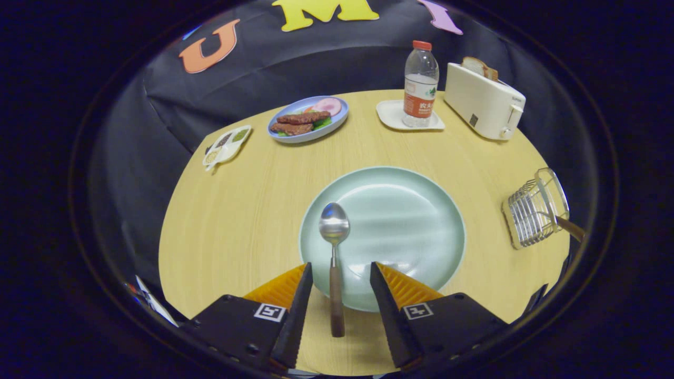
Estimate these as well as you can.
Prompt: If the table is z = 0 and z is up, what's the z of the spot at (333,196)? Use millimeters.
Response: Around 18 millimetres.

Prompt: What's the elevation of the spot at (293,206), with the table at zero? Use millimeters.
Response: Around 0 millimetres.

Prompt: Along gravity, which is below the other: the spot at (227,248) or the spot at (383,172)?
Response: The spot at (227,248).

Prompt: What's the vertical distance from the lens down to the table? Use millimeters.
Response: Around 223 millimetres.

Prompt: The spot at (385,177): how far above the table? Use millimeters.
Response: Around 18 millimetres.

